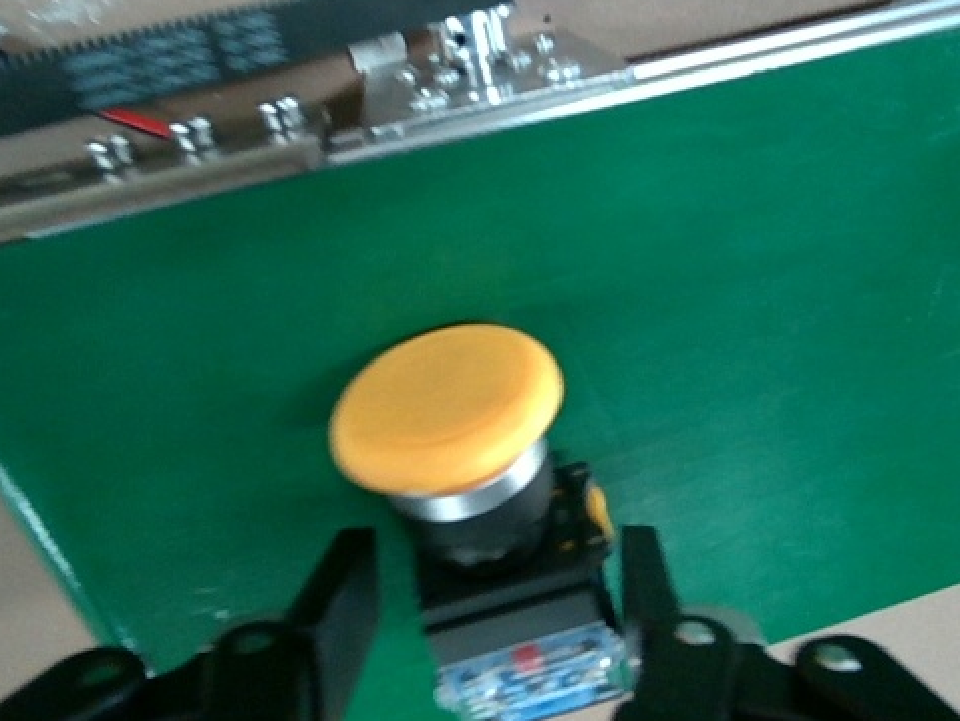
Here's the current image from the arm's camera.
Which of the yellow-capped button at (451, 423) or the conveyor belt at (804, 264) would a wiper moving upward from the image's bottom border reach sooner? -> the yellow-capped button
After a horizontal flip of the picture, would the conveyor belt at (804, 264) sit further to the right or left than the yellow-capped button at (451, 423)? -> left
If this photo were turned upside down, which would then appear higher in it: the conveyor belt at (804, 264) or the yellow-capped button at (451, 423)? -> the yellow-capped button
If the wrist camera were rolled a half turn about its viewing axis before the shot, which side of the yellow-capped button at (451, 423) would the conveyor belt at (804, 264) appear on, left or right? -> left
